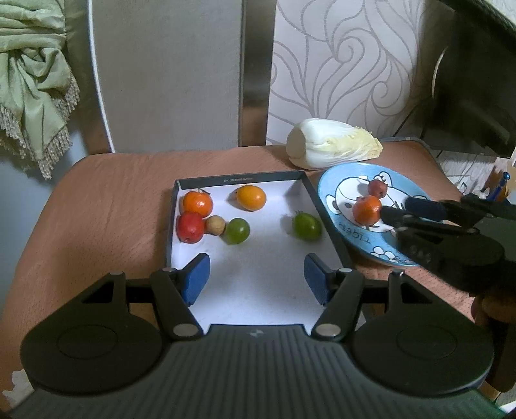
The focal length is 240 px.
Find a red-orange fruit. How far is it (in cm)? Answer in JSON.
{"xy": [367, 209], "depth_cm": 27.8}
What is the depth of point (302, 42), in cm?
40.9
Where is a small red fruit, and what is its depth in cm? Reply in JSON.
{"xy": [376, 189], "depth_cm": 32.4}
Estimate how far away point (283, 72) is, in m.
0.45
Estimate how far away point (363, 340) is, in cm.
5.3
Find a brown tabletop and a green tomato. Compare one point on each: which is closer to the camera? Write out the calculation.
Brown tabletop: pixel (97, 209), depth ≈ 29.2 cm
Green tomato: pixel (306, 227), depth ≈ 26.5 cm
Comparison: 26.5 < 29.2
Closer to the camera: green tomato
